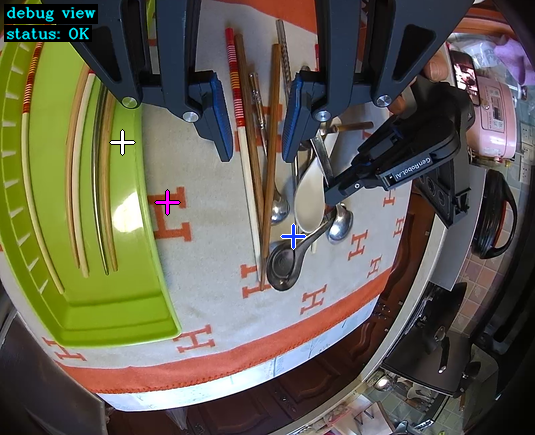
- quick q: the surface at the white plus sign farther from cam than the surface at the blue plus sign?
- no
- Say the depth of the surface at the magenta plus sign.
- The estimated depth of the surface at the magenta plus sign from the camera is 14.5 cm.
